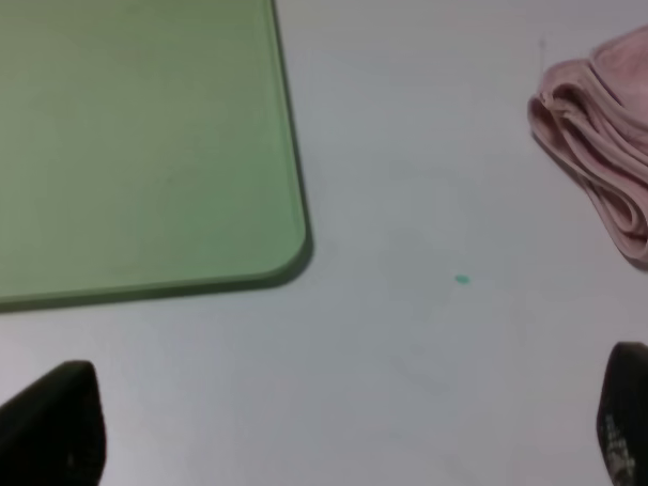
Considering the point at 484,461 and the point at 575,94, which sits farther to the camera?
the point at 575,94

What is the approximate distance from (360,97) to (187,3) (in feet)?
0.59

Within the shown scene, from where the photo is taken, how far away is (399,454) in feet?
1.18

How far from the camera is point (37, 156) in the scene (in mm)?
458

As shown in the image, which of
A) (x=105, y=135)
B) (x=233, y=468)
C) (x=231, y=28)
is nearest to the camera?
(x=233, y=468)

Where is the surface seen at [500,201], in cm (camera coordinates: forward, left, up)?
(46.3, -12.6, 3.0)

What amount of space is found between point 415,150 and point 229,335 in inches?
7.93

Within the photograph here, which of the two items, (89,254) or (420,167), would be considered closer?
(89,254)

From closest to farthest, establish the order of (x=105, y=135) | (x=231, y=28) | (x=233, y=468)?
(x=233, y=468) < (x=105, y=135) < (x=231, y=28)

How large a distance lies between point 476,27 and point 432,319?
296 millimetres

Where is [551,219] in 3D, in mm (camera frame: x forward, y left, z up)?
(455, -159, 16)

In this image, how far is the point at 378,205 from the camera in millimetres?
456

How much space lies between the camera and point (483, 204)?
1.510 feet

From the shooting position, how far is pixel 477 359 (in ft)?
1.29

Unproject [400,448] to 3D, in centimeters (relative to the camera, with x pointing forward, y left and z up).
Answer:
(36.1, -4.2, -11.4)

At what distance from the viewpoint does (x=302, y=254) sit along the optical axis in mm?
427

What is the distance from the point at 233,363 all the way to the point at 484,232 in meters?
0.19

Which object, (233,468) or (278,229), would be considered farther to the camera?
(278,229)

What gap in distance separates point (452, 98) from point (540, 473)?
29.2cm

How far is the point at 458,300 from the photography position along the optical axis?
0.41m

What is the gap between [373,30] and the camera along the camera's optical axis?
563 millimetres

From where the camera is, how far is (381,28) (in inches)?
22.24

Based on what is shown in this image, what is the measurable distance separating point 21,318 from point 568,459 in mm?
326
